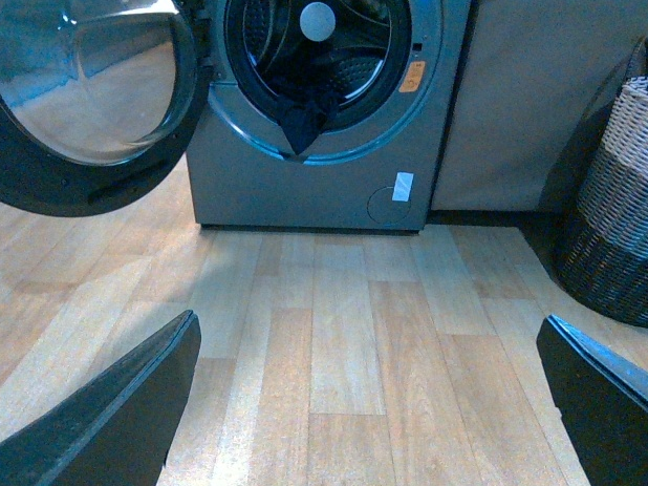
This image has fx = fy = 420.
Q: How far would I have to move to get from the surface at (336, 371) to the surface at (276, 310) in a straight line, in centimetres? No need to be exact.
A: 21 centimetres
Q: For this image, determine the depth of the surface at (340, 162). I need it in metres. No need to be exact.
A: 1.05 metres
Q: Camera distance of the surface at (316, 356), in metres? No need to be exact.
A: 0.83 metres
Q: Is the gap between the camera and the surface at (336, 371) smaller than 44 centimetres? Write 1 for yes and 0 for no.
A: 0
